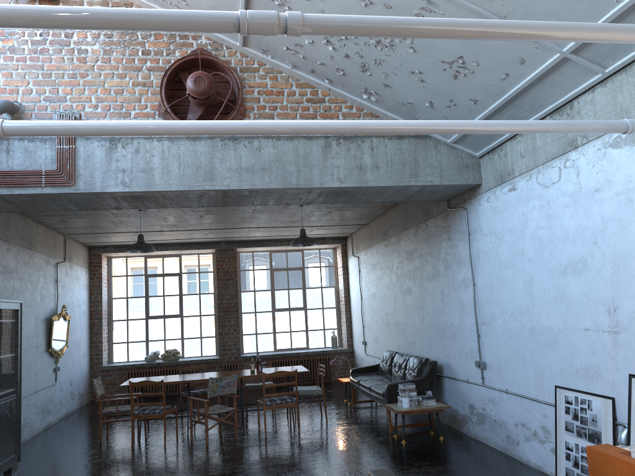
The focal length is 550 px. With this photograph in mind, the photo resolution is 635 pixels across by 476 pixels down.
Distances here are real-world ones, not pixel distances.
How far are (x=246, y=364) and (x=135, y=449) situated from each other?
126 inches

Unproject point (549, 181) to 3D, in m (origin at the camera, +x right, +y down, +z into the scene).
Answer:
(2.42, -0.59, 5.73)

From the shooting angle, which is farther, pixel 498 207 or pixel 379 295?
pixel 379 295

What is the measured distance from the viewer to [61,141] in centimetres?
642

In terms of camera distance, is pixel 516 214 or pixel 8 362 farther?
pixel 8 362

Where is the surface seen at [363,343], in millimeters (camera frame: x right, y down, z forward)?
(1136, 2636, 13711)

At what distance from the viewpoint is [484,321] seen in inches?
288

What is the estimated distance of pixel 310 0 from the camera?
5.47 m

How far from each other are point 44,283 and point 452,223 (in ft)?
25.4

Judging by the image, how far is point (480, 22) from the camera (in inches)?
95.7

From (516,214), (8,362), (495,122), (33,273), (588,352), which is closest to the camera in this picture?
(495,122)

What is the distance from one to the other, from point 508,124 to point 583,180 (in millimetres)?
1837

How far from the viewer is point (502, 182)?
669 centimetres

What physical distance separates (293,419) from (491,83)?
634 centimetres

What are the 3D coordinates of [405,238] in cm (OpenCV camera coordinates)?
(165, 1, 1036)

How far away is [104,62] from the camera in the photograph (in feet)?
22.1

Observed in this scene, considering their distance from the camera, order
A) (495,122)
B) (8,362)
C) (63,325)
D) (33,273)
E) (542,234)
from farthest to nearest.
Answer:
(63,325), (33,273), (8,362), (542,234), (495,122)

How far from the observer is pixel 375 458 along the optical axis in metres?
6.96

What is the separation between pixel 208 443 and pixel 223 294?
656cm

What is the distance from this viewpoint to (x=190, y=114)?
22.8 ft

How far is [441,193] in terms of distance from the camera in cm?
770

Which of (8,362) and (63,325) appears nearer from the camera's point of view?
(8,362)

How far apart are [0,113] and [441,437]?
6987mm
